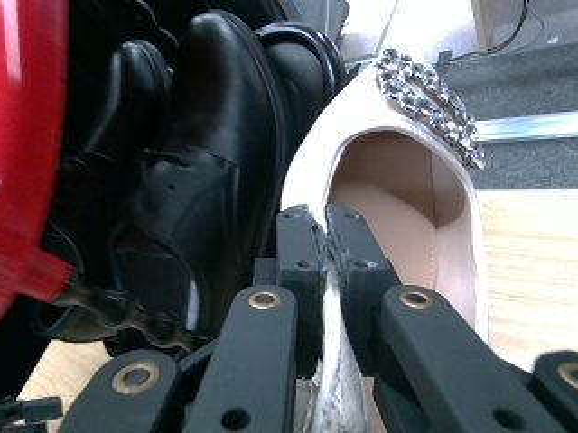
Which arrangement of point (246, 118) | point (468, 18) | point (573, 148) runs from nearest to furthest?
point (246, 118)
point (573, 148)
point (468, 18)

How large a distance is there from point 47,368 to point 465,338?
70.3 centimetres

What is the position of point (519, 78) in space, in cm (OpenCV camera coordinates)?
(74.7, -44.9, 127.5)

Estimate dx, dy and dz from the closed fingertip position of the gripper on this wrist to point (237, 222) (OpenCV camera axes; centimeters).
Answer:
(-4.1, -0.2, 14.6)

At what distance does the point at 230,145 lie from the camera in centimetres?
26.6

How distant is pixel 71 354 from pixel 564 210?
0.659m

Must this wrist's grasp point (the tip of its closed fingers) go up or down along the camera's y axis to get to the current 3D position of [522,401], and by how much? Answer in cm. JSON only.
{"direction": "down", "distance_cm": 1.7}

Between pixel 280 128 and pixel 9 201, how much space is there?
18.9cm

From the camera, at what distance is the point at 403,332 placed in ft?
0.205

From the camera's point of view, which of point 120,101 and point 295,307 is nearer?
point 295,307

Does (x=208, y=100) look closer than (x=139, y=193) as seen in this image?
No

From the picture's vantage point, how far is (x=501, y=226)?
1.227 feet

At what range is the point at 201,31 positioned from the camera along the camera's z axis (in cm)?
28.6

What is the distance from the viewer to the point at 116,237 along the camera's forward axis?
24.9 cm

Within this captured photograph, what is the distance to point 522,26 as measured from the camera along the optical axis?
1393 millimetres

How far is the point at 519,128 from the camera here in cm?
117.1

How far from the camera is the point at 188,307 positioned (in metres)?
0.239

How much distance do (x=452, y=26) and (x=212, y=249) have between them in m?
1.695

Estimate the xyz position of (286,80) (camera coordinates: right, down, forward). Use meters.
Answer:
(-0.002, -0.103, 0.296)

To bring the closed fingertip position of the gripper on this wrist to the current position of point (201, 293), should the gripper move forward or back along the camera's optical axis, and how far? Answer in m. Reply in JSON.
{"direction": "forward", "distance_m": 0.124}

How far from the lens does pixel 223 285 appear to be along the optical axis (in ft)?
0.813

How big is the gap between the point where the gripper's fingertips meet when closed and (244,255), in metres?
0.157

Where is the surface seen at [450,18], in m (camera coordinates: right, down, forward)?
(0.660, -0.809, 1.601)

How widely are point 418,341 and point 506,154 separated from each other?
127.2 centimetres

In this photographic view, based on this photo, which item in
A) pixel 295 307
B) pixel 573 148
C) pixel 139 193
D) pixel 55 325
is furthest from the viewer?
pixel 573 148

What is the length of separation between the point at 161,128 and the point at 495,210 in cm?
31.7

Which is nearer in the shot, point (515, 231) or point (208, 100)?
point (208, 100)
